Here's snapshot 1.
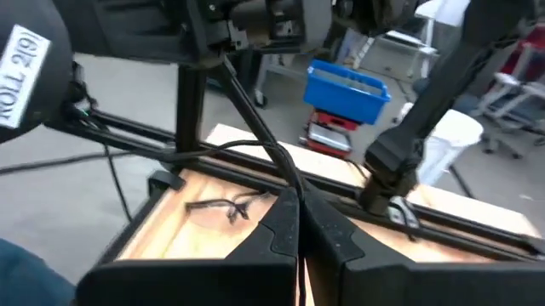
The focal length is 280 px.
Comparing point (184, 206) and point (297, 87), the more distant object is point (297, 87).
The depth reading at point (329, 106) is 1.88 m.
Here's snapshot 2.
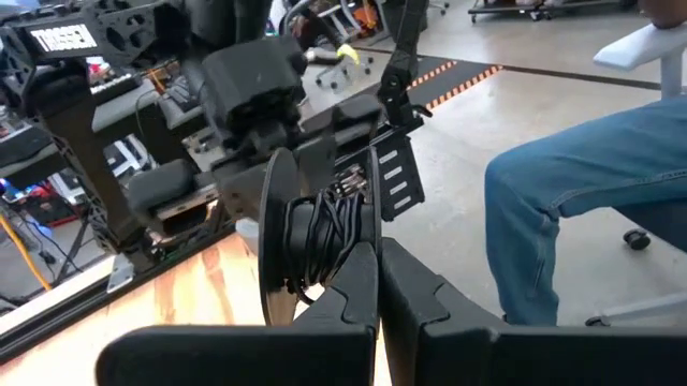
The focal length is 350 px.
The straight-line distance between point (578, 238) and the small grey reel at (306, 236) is 1.45 m.
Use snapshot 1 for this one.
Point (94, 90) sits 2.05 m from the camera.
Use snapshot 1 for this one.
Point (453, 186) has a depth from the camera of 2.22 m.
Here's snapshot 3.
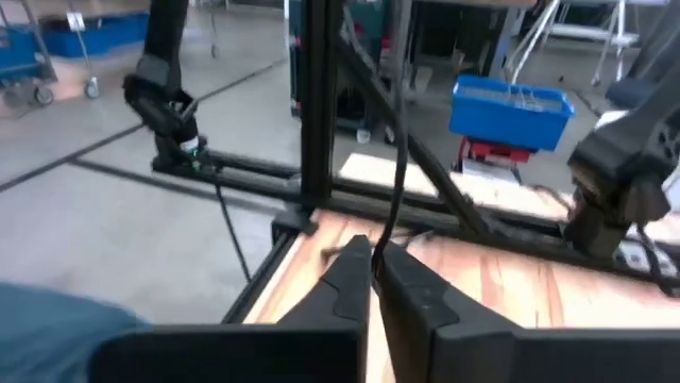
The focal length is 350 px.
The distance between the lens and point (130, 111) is 2.64 m.
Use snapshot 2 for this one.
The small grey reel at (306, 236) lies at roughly 0.12 m from the camera.
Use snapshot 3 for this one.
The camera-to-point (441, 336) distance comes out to 0.06 m.
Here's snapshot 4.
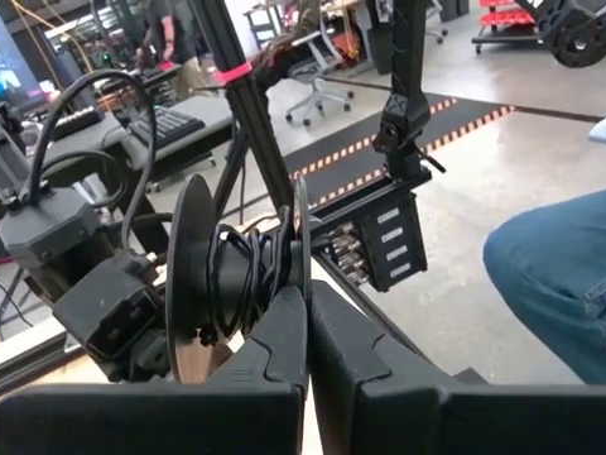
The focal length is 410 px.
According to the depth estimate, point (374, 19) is 4.01 m from the camera.
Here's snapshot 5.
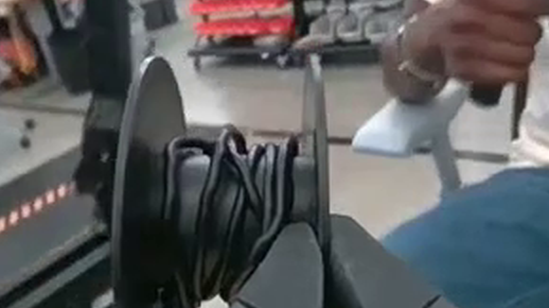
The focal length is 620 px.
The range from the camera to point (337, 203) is 2.21 m.
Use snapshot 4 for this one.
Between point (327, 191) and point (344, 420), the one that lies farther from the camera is point (327, 191).
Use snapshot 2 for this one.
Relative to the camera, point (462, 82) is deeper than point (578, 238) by 1.37 m.
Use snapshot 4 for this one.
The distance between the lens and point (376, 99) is 3.67 m.
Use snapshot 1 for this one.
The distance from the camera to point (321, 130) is 2.11 m.
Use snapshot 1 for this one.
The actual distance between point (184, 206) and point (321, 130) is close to 1.76 m.
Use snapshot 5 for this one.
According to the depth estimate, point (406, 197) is 2.14 m from the camera.
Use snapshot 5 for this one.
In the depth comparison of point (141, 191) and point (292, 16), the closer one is point (141, 191).
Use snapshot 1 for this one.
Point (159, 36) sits 0.13 m from the camera.
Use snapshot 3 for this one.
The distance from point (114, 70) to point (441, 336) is 4.12 m.
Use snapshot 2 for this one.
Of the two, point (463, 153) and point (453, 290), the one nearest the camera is point (453, 290).
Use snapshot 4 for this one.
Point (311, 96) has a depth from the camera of 3.72 m.
